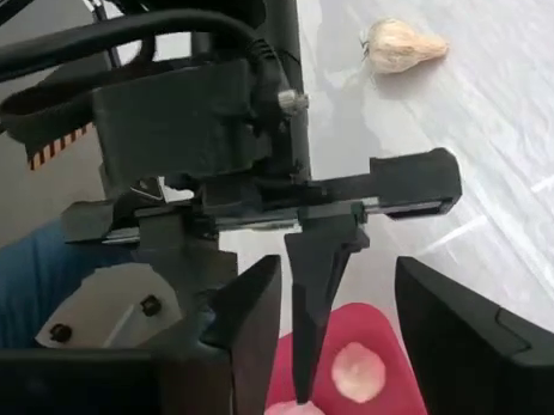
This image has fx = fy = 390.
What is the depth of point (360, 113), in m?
0.327
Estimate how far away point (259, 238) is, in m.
0.318
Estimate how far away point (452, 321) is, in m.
0.073
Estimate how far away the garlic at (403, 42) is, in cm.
29.9
